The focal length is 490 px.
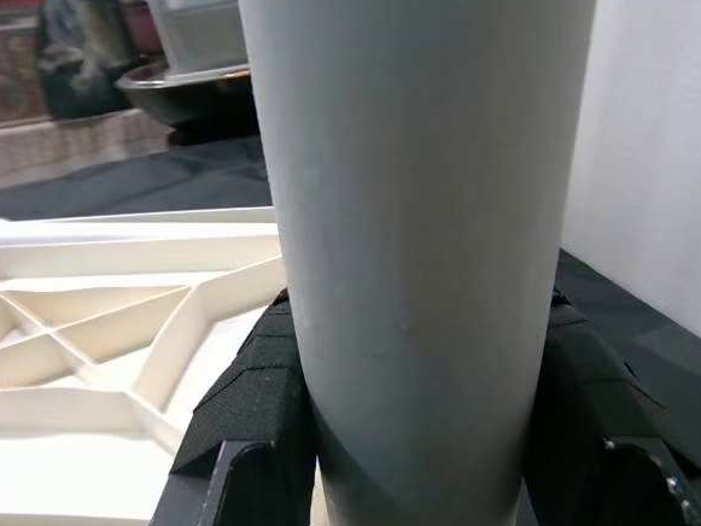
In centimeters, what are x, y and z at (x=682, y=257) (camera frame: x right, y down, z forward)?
(20.8, -0.3, 30.1)

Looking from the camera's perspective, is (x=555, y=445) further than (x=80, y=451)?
No

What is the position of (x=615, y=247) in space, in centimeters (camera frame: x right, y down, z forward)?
(18.4, -1.1, 33.4)

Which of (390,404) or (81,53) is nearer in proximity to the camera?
(390,404)

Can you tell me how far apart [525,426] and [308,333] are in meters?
0.034

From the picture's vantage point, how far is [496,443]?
6.6 centimetres

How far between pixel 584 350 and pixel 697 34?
29.3 cm

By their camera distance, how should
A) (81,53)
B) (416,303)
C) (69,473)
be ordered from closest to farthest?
1. (416,303)
2. (69,473)
3. (81,53)

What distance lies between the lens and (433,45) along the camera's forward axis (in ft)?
0.158

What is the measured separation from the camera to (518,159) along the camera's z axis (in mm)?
53

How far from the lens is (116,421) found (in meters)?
0.263

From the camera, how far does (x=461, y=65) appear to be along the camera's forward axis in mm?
49

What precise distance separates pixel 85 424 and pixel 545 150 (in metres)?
0.289

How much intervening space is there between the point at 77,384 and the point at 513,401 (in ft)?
1.000

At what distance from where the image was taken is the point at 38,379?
30.7 centimetres

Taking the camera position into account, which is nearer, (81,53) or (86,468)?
(86,468)

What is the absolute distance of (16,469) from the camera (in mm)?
254

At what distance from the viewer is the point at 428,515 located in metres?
0.070

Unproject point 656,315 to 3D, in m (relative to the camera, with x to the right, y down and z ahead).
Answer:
(0.195, 0.033, 0.306)

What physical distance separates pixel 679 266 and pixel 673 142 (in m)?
0.077

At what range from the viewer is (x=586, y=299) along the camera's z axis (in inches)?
12.83

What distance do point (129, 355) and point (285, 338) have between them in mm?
279

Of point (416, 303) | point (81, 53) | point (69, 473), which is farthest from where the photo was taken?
point (81, 53)
